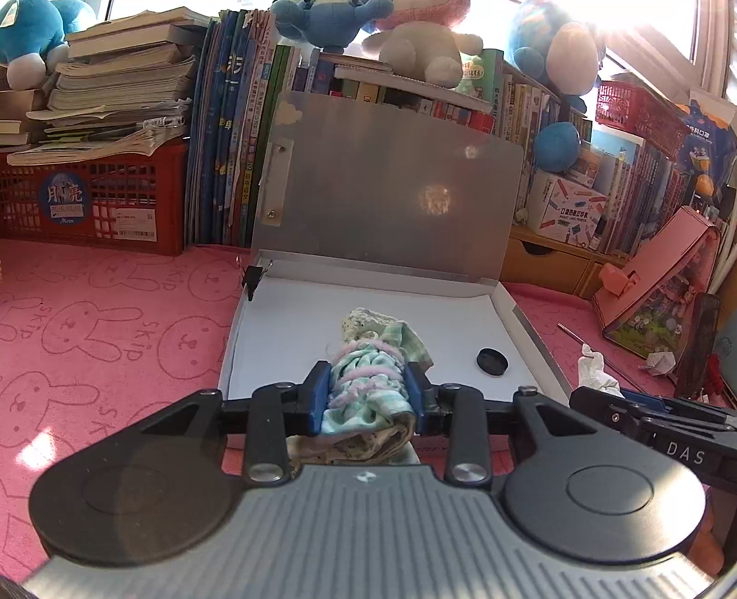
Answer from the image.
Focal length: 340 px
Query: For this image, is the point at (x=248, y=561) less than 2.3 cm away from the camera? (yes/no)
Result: No
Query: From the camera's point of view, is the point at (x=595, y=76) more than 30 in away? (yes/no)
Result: No
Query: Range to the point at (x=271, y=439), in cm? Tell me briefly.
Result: The point at (x=271, y=439) lies at roughly 7 cm from the camera.
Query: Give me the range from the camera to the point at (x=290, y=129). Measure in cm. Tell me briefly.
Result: The point at (x=290, y=129) sits 35 cm from the camera.
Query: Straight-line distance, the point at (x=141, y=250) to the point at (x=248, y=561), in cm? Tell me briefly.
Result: A string stretched from the point at (x=141, y=250) to the point at (x=248, y=561) would measure 43 cm.
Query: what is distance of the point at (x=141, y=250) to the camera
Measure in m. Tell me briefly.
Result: Seen from the camera, the point at (x=141, y=250) lies at a depth of 0.36 m.
